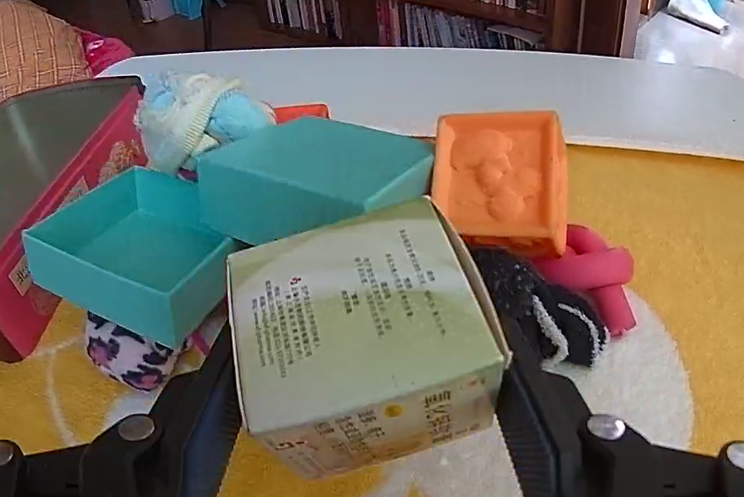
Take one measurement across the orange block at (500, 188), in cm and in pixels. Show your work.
True size ≈ 5.6 cm
Opposite edges: (500, 112), (500, 245)
Size in pixels = 245 - 112 = 133 px
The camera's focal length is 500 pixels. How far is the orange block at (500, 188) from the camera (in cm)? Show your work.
Distance from the camera = focal length × true size / size in pixels = 500 × 5.6 / 133 = 21.1 cm
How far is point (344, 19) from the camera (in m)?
2.105
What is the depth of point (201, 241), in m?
0.241
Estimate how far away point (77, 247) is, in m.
0.216
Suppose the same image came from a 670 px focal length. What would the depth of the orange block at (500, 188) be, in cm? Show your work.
Distance from the camera = focal length × true size / size in pixels = 670 × 5.6 / 133 = 28.2 cm
